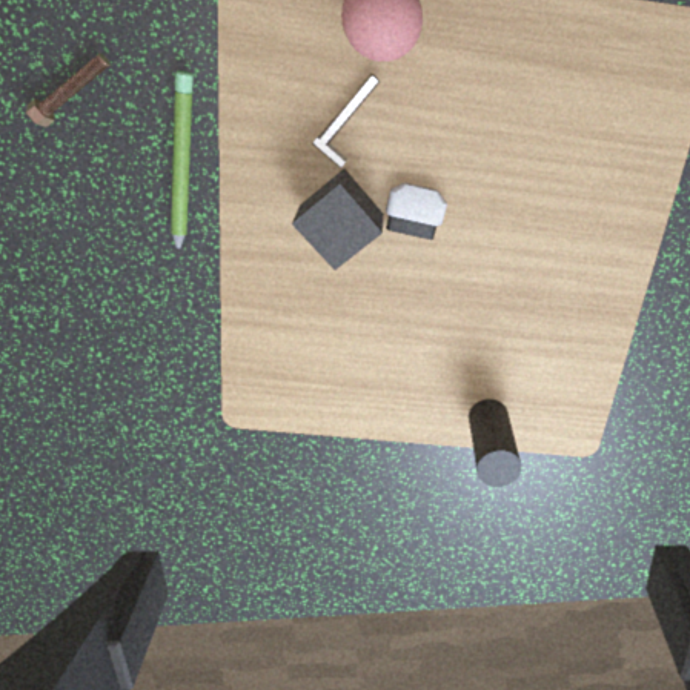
distance from fingertips to the pen: 35 centimetres
the cube seen at [338, 220] lateral offset from the fingertips: 4 centimetres left
gripper tip distance to the hex key: 33 centimetres
horizontal and vertical fingertip correction for the bolt: 19 centimetres left; 4 centimetres up
Wrist-cam up/down from the tool axis toward the ball: up
the cube seen at [338, 220] ahead of fingertips along the approach axis: 29 centimetres
the spot at pixel [292, 48] position wrt fingertips: 6 centimetres left; 6 centimetres up; 33 centimetres forward
the plug fingertip range: 32 centimetres
